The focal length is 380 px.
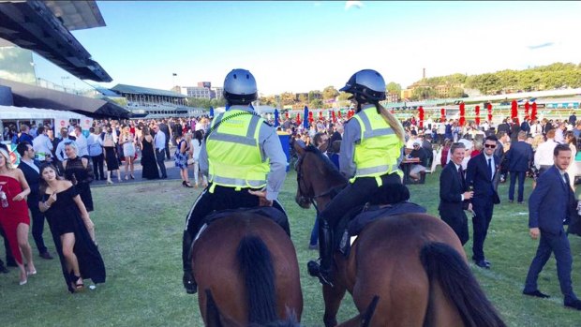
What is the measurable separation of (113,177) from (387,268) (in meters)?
15.2

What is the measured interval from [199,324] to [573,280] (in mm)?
5299

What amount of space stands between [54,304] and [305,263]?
369 cm

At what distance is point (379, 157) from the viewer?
325 cm

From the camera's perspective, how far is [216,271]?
2.60 m

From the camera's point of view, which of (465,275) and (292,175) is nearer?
(465,275)

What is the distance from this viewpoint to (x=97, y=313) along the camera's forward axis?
491 centimetres

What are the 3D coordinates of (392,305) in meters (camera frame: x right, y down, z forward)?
(0.65, 0.91, 2.42)

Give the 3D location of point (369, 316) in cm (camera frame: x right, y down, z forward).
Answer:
(38, 73, 180)

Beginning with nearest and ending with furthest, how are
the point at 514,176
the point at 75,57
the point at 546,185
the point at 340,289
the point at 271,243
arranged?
the point at 271,243 < the point at 340,289 < the point at 546,185 < the point at 514,176 < the point at 75,57

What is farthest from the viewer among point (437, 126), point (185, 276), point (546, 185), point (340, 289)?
point (437, 126)

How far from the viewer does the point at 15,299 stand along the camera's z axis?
538 cm

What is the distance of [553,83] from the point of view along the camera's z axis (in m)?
65.3

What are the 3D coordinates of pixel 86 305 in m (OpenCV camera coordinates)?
(-2.77, 1.93, 5.13)

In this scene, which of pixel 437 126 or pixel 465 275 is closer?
pixel 465 275

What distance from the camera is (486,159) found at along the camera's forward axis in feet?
20.0

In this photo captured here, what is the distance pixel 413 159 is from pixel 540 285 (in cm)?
752

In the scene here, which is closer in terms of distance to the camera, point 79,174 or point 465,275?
point 465,275

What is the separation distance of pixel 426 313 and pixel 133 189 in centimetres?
1202

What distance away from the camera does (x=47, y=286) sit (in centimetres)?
580

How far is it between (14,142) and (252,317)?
15.7 meters

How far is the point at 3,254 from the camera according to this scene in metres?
7.24

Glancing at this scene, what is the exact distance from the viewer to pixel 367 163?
327 centimetres
